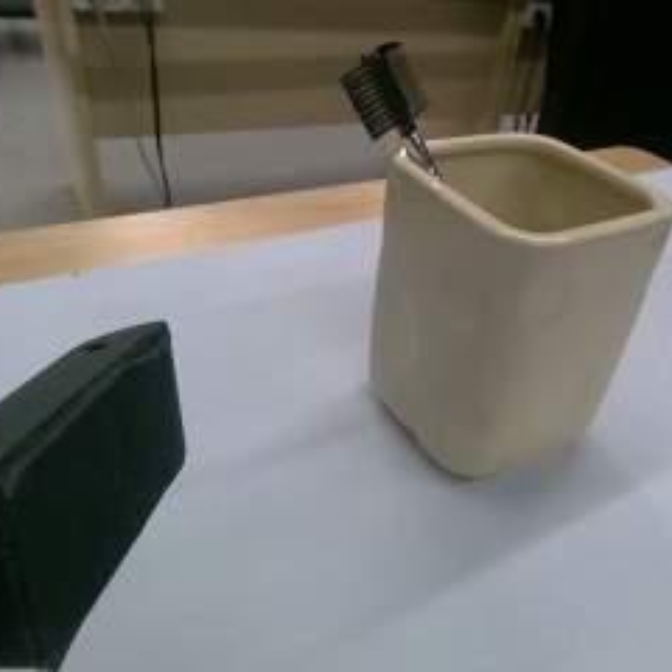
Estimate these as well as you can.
**Question:** Would you say the cream square ceramic cup seen at (522, 245) or the brush seen at (382, 88) is farther from the camera?
**Answer:** brush

**Question:** The cream square ceramic cup seen at (522, 245): how wide? [cm] Leave out the unit.
**Answer:** 9.5

**Question:** What is the longest dimension of the cream square ceramic cup seen at (522, 245)? [cm] Leave out the unit.
**Answer:** 13.3

